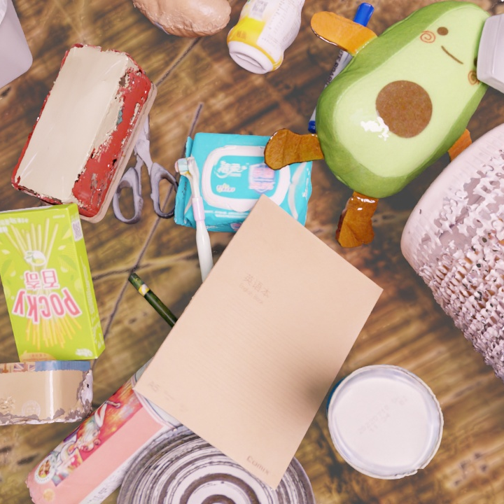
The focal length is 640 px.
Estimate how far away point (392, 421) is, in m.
0.46
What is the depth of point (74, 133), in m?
0.62
